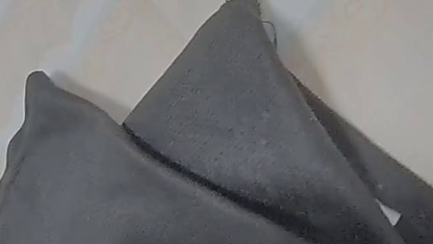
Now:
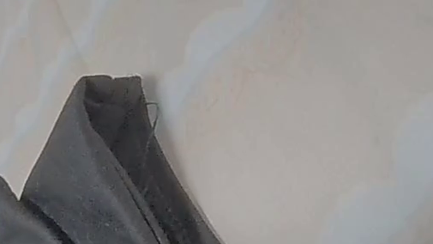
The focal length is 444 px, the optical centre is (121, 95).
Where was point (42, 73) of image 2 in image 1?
[76, 9]
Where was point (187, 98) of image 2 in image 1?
[313, 10]
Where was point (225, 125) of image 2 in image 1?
[374, 34]
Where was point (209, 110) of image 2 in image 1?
[348, 20]
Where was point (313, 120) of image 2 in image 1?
out of view
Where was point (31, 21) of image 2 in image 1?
out of view
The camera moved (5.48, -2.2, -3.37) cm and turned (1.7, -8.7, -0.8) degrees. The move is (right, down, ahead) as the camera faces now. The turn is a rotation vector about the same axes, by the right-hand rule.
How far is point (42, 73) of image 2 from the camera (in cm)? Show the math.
Match in image 1: (76, 9)
Lens distortion: small
With the camera's turn undone = (76, 9) rotated by (-1.7, 8.7, 0.8) degrees = (145, 23)
Disparity in x = 145 - 42 = 103 px
Pixels from centre = 145 - 121 = 24 px
Depth = (focal length × move right - pixels from centre × move ahead) / disparity = (444 × 5.48 - 24 × (-3.37)) / 103 = (2433.12 - (-80.88)) / 103 = 2514 / 103 = 24.4 cm
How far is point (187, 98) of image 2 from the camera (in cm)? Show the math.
Match in image 1: (313, 10)
Lens distortion: too large to triangulate
Depth ≈ 15.1 cm
